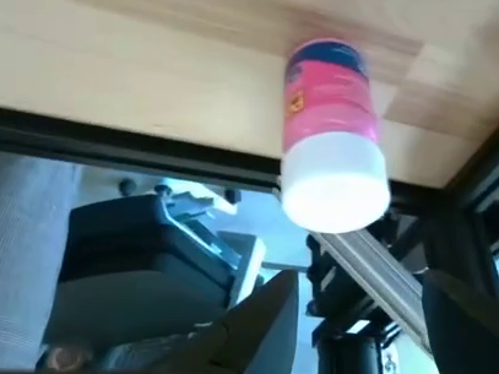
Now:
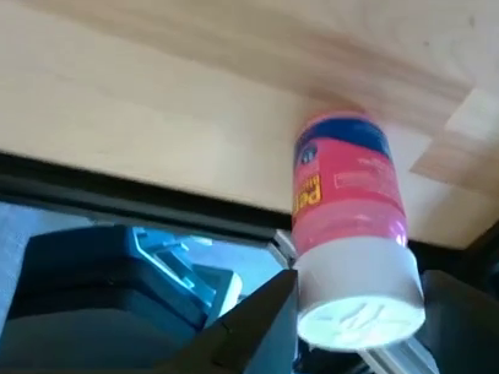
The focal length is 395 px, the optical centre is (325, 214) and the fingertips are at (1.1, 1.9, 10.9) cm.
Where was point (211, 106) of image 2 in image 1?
[214, 68]
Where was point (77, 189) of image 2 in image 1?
[102, 144]
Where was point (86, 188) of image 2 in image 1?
[110, 143]
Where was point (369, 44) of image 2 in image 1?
[336, 12]
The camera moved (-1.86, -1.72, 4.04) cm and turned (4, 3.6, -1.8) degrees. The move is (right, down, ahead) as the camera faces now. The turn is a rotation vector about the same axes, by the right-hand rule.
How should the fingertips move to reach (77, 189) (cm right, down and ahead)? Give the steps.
Same point in image 1: (102, 144)
Lens distortion: small
Without the rotation = (102, 144) rotated by (-4, -3.6, 1.8) degrees = (73, 162)
Shift in y = 162 − 189 = -27 px
Pixels from centre = 162 − 214 = -52 px
Depth = (focal length × move down − pixels from centre × move ahead) ÷ shift = (395 × (-1.72) − (-52) × 4.04) ÷ (-27) = (-679.4 − (-210.08)) ÷ (-27) = -469.32 ÷ (-27) = 17.4 cm
Right of the camera = (x − centre x) × depth ÷ focal length = (77 − 325) × 17.4 ÷ 395 = -10.9 cm
Down from the camera = (y − centre y) × depth ÷ focal length = (189 − 214) × 17.4 ÷ 395 = -1.1 cm
From the fingertips = (right, down, depth) − fingertips = (-10.9, -1.1, 17.4) − (1.1, 1.9, 10.9) = (-12.0, -3.0, 6.5) cm
Would the fingertips close on that exact spot? no
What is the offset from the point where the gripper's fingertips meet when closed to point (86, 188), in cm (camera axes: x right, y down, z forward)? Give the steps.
Same point in image 1: (110, 143)
Lens distortion: small
Without the rotation = (110, 143) rotated by (-4, -3.6, 1.8) degrees = (81, 162)
Shift in y = 162 − 188 = -26 px
Pixels from centre = 162 − 214 = -52 px
Depth = (focal length × move down − pixels from centre × move ahead) ÷ shift = (395 × (-1.72) − (-52) × 4.04) ÷ (-26) = (-679.4 − (-210.08)) ÷ (-26) = -469.32 ÷ (-26) = 18.1 cm
Right of the camera = (x − centre x) × depth ÷ focal length = (86 − 325) × 18.1 ÷ 395 = -11.0 cm
Down from the camera = (y − centre y) × depth ÷ focal length = (188 − 214) × 18.1 ÷ 395 = -1.2 cm
From the fingertips = (right, down, depth) − fingertips = (-11.0, -1.2, 18.1) − (1.1, 1.9, 10.9) = (-12.1, -3.1, 7.2) cm
Would the fingertips close on that exact spot? no
